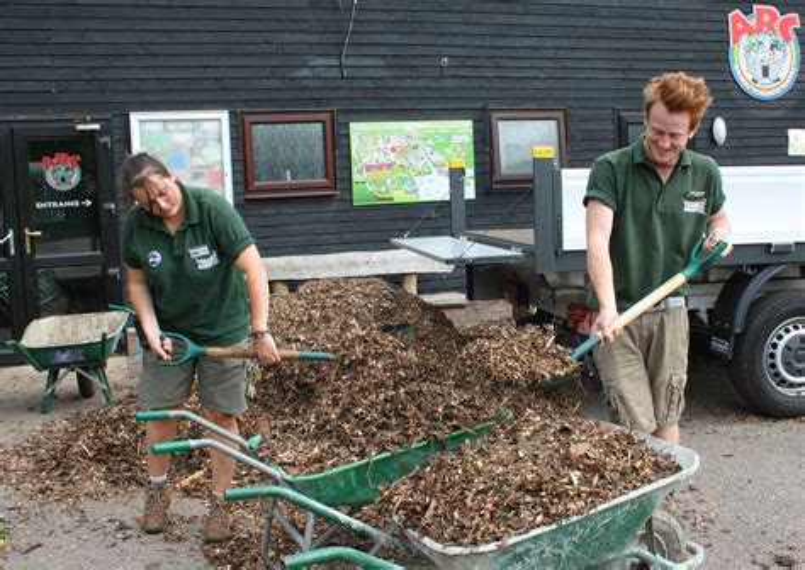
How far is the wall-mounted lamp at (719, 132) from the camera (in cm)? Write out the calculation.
Edges: (719, 116), (719, 145)
Actual size ≈ 38.7 cm
Apparent size = 145 - 116 = 29 px
Focal length ≈ 880 px
Depth = focal length * actual size / apparent size = 880 * 38.7 / 29 = 1174.3 cm
